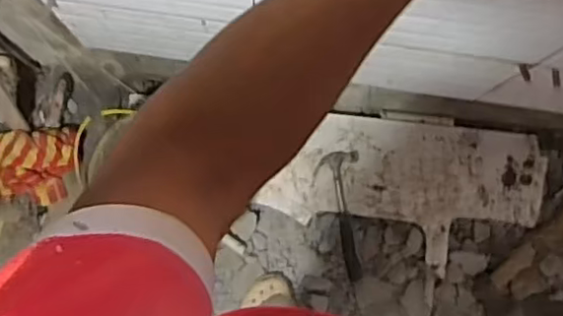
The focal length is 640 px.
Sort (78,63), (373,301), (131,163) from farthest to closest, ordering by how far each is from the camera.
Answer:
(373,301) > (78,63) > (131,163)

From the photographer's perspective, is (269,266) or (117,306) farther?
(269,266)

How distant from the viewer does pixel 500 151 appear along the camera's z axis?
1.407m

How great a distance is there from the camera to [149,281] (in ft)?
0.805

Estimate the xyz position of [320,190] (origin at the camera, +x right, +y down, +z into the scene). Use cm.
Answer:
(8.9, 7.2, 142.8)

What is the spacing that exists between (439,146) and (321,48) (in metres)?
1.150

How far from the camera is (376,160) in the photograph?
1.432 metres

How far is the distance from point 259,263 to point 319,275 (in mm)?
140

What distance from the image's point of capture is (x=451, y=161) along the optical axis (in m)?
1.436

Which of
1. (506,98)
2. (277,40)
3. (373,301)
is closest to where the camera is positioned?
(277,40)

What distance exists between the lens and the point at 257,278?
143.4 cm

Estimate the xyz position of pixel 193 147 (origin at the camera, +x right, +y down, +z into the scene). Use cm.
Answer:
(-4.2, -0.5, 30.3)

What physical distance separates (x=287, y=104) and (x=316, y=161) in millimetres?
1081

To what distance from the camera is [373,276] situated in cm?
146.8

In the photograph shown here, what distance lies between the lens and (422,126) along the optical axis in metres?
1.436

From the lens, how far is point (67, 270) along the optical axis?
0.242m

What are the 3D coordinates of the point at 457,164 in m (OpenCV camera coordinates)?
(0.398, 0.015, 1.436)

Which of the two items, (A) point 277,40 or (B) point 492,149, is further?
(B) point 492,149

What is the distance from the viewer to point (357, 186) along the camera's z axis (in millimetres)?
1428

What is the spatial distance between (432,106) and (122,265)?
125.5cm

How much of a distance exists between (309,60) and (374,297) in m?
1.209

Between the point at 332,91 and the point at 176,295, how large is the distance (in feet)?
0.527

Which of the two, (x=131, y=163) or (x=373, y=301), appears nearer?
(x=131, y=163)
